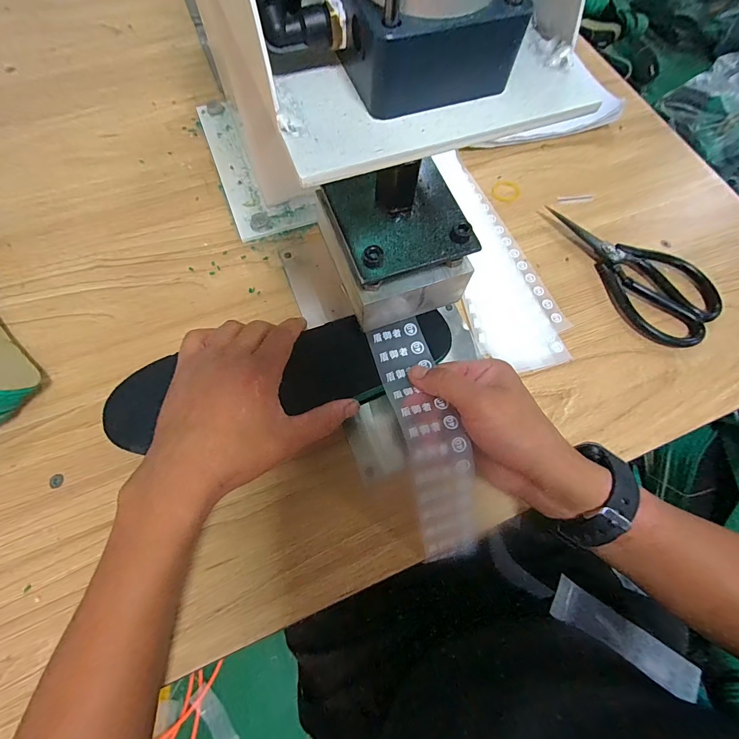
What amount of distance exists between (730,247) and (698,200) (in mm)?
68

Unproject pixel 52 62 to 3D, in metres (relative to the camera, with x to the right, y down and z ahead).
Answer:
(-0.392, -0.380, 0.445)

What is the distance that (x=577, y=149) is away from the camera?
43.8 centimetres

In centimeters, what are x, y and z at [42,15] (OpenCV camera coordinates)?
(-43.3, -46.8, 47.5)

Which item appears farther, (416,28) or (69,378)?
(69,378)

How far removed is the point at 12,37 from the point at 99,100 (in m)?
0.175

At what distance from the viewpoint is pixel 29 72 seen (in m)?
0.438

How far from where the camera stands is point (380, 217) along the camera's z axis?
0.726 feet

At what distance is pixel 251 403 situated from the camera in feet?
0.716

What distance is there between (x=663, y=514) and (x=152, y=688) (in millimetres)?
326

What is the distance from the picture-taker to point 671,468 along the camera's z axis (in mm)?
738

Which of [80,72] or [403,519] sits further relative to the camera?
[80,72]

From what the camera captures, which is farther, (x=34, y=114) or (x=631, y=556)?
(x=34, y=114)

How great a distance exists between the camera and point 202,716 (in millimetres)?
864

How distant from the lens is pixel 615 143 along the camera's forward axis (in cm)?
44.7

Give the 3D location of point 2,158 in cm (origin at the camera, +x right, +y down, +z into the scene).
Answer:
(-39.7, -22.8, 38.8)

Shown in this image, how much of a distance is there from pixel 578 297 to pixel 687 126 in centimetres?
163.8

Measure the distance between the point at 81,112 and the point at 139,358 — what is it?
1.098ft

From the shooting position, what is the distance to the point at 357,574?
0.267 metres

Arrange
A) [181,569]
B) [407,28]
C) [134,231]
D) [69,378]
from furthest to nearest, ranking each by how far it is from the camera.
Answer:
[134,231] > [69,378] > [181,569] > [407,28]

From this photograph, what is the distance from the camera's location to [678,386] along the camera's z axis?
0.330 metres

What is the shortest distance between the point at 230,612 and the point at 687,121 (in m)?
2.034

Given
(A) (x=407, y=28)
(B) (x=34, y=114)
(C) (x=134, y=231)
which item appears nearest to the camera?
(A) (x=407, y=28)
